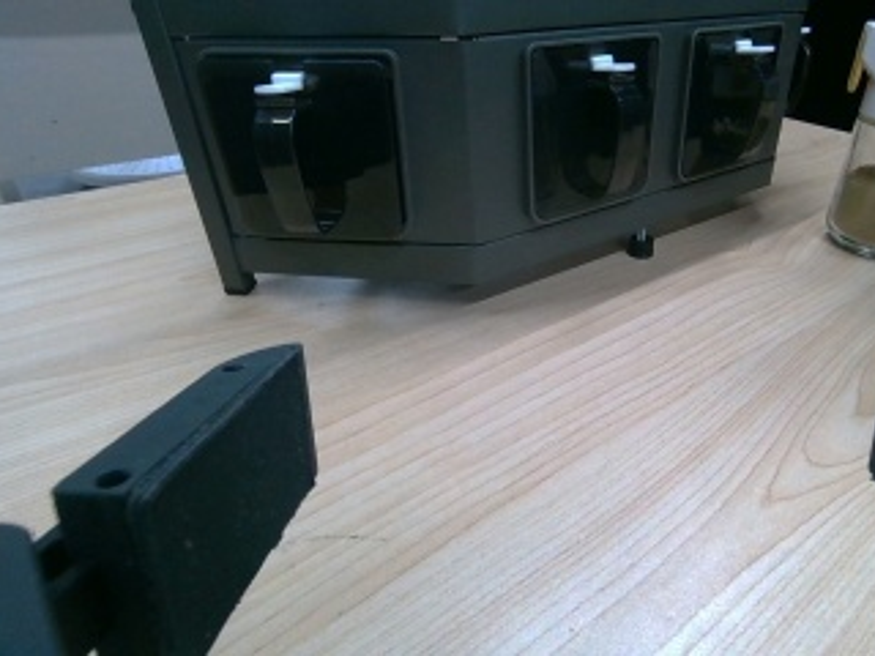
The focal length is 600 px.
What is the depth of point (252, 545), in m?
0.078
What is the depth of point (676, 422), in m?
0.244
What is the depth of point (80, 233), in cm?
38.2
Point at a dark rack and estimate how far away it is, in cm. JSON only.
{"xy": [468, 124], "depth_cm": 25.4}
